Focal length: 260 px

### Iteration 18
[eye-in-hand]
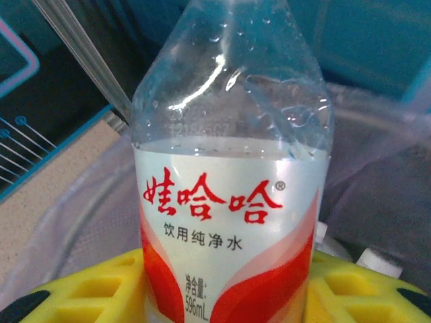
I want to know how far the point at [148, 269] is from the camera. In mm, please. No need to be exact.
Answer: 72 millimetres.
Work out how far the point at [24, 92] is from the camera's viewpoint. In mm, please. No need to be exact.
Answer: 467 millimetres.

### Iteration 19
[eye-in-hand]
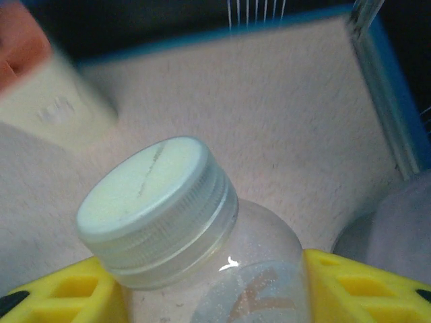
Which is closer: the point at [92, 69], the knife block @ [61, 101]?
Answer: The knife block @ [61, 101].

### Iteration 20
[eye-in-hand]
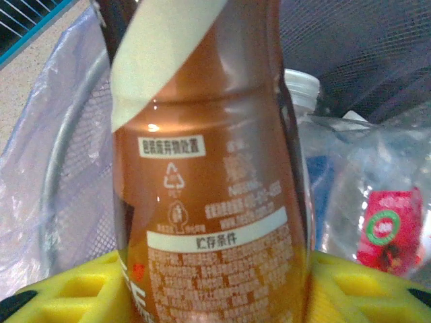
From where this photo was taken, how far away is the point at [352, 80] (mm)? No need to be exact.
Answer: 214 millimetres.

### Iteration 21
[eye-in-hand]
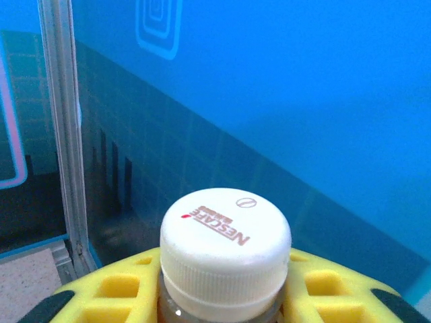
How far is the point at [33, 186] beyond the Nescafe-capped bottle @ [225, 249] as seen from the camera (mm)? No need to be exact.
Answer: 436 millimetres.
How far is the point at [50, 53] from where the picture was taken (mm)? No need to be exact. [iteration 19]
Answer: 328 millimetres.
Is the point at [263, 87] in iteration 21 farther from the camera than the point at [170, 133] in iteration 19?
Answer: No.
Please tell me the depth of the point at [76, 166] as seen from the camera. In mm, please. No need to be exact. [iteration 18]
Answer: 528 millimetres.
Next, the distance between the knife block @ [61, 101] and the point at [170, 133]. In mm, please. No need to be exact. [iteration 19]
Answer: 187 millimetres.
